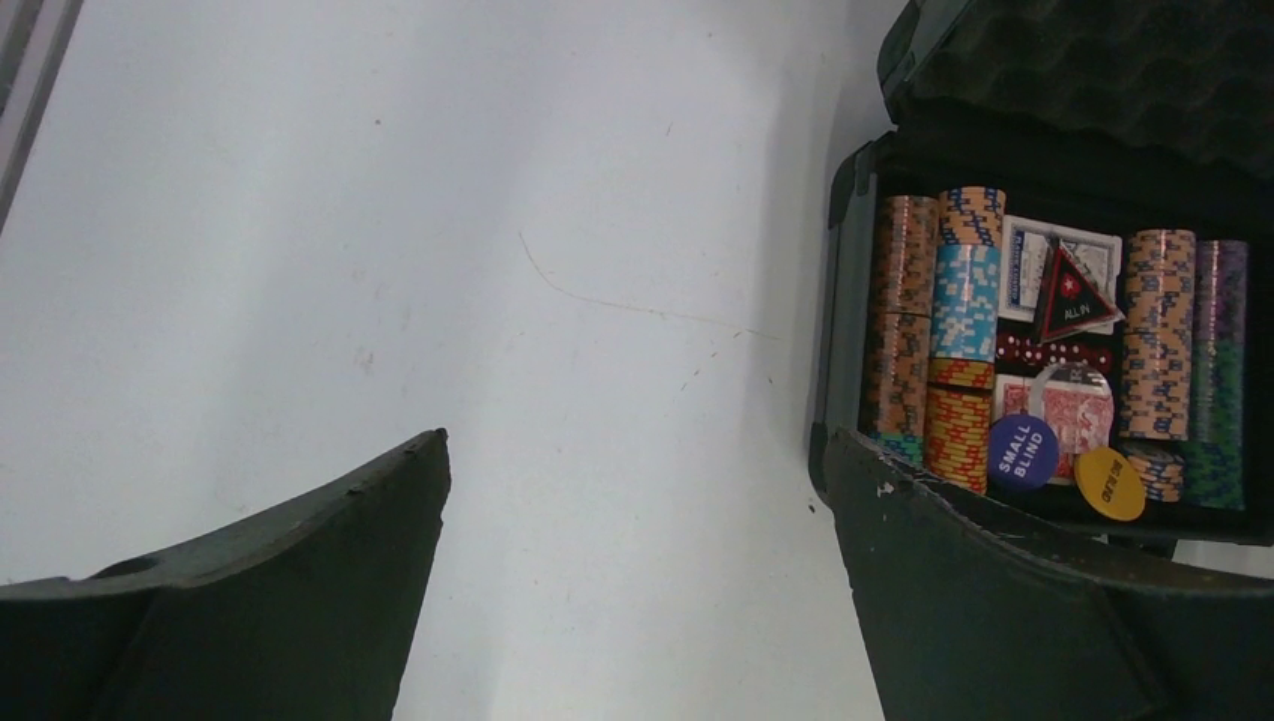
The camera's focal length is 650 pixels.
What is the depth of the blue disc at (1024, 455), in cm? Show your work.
True span ≈ 4.6 cm
Opposite edges: (1024, 413), (1024, 490)
Apparent span = 490 - 413 = 77 px
Depth = focal length * true span / apparent span = 650 * 4.6 / 77 = 38.8 cm
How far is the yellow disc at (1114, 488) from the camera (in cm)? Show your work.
True span ≈ 4.9 cm
Opposite edges: (1081, 455), (1141, 514)
Apparent span = sqrt((1141 - 1081)^2 + (514 - 455)^2) = 84 px
Depth = focal length * true span / apparent span = 650 * 4.9 / 84 = 37.9 cm
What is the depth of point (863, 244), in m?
0.351
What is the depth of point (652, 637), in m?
0.365
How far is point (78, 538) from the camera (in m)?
0.301
